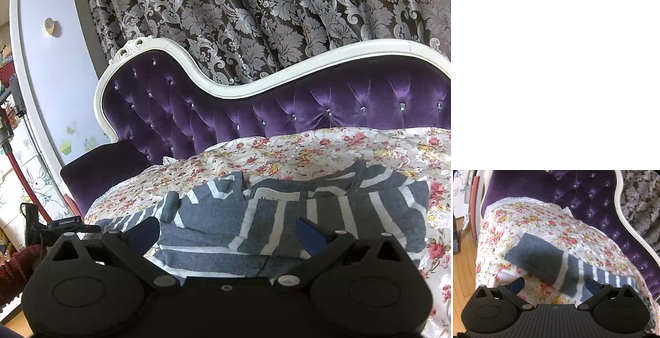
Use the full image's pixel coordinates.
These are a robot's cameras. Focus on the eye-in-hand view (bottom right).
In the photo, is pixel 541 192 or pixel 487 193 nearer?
pixel 487 193

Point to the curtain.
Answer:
(640, 202)

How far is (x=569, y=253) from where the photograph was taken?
21.4 cm

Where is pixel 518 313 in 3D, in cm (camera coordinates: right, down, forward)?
(-2.5, 3.7, 5.3)

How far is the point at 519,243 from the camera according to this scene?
0.173 metres

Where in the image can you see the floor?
[463, 260]

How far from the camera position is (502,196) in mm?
252

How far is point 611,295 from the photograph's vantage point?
0.082 meters

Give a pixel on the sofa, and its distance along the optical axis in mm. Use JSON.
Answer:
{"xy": [595, 202], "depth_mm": 429}

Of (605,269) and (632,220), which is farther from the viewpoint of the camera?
(632,220)

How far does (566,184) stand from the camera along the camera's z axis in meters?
0.391

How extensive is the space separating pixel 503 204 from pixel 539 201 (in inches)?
6.10

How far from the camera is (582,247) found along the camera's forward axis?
25.4 cm

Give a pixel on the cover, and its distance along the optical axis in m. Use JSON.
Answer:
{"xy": [543, 221], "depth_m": 0.250}

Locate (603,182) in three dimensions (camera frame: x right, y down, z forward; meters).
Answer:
(0.260, -0.407, 0.357)

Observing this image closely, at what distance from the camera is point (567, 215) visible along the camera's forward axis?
1.312ft

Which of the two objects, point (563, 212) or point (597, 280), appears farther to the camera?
point (563, 212)

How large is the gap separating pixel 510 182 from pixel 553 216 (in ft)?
0.702

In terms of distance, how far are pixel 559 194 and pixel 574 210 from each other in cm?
11.8

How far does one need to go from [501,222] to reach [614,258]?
0.387 metres

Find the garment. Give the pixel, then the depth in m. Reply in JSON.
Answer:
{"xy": [543, 260], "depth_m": 0.168}

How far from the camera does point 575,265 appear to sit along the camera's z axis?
0.617ft
